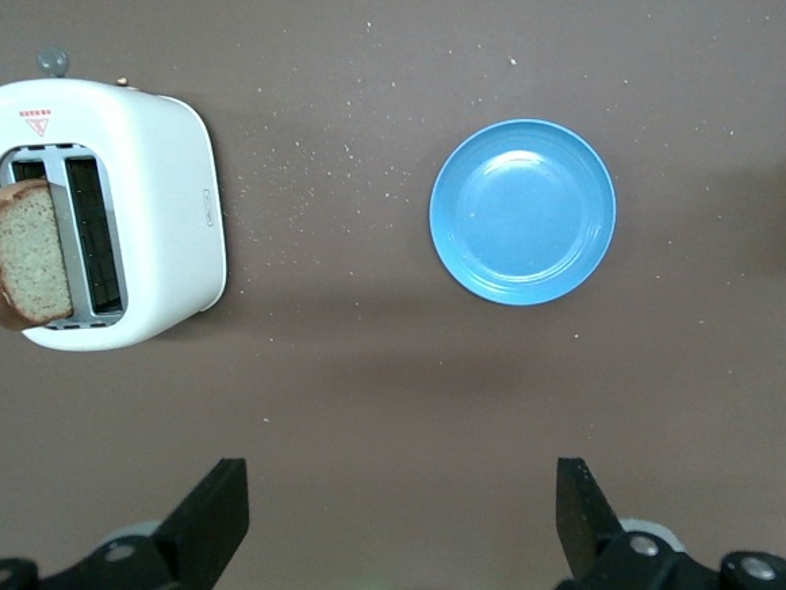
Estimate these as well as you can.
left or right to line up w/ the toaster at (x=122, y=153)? left
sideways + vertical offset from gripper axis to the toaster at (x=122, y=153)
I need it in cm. 23.8 cm to the left, 13.3 cm up
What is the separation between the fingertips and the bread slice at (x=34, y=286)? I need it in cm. 37.6 cm
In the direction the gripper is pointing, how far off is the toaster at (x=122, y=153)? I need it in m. 0.257 m
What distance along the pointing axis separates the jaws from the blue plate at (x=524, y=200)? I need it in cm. 41.7 cm
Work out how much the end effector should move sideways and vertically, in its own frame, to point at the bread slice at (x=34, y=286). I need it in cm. 29.5 cm to the left, 3.1 cm up
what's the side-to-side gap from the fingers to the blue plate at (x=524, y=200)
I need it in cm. 10.4 cm to the right
